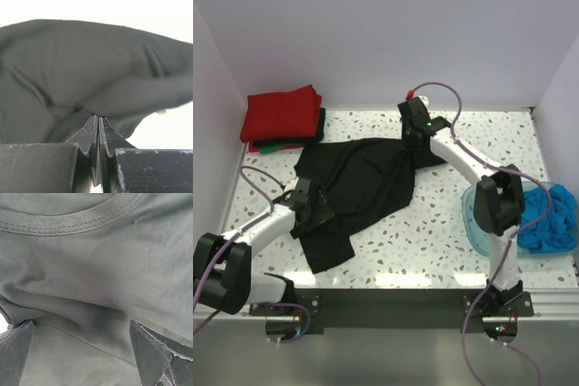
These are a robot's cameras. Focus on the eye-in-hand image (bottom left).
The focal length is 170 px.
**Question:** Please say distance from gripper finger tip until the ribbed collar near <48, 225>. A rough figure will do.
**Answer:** Around 8cm

